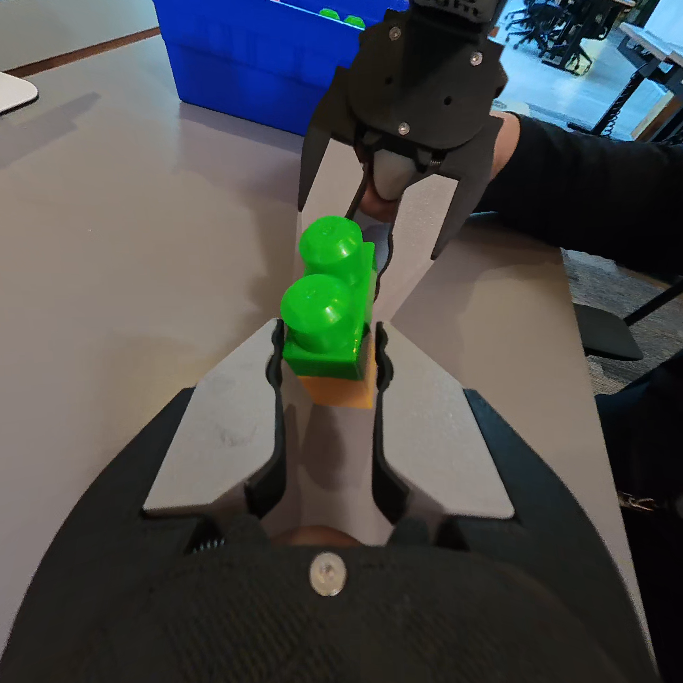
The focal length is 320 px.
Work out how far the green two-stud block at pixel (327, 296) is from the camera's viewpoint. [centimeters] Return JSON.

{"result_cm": 11.2}

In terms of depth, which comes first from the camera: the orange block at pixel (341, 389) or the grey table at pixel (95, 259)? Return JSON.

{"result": "orange block"}

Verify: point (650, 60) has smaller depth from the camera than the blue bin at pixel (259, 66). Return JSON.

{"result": false}

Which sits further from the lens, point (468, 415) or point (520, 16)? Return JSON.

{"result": "point (520, 16)"}

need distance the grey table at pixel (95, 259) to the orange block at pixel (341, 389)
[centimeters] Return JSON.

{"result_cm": 19.4}

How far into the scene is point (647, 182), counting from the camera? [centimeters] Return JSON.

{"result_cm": 29.9}

